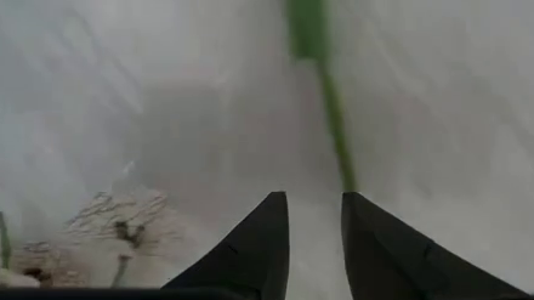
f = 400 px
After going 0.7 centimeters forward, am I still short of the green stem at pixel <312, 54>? Yes.
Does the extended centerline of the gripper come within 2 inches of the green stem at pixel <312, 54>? Yes.
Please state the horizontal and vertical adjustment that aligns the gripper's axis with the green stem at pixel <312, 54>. Left by 0.1 centimeters; up by 3.9 centimeters.
